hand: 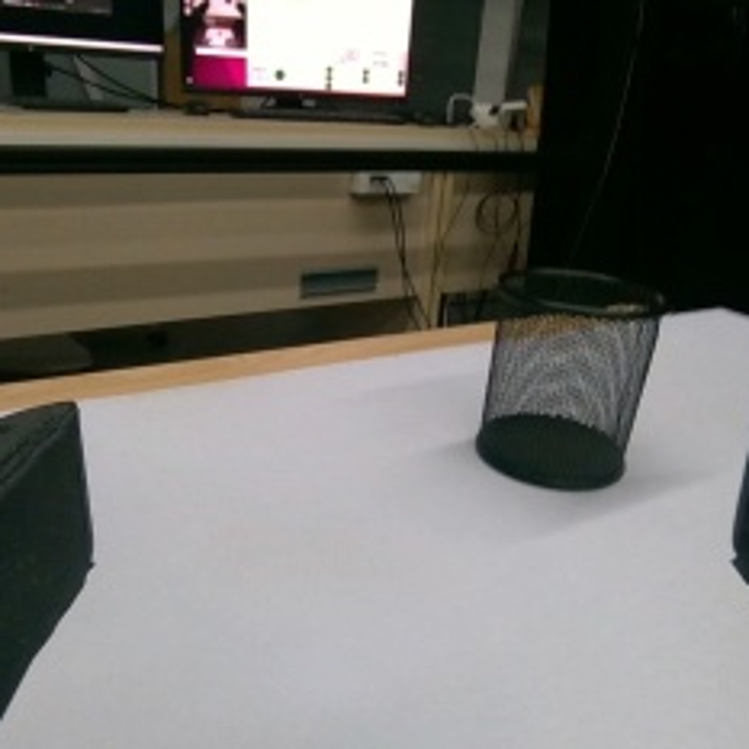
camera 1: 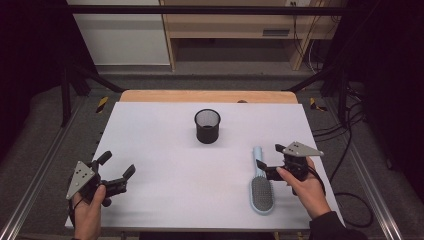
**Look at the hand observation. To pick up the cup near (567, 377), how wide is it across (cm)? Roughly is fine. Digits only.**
8

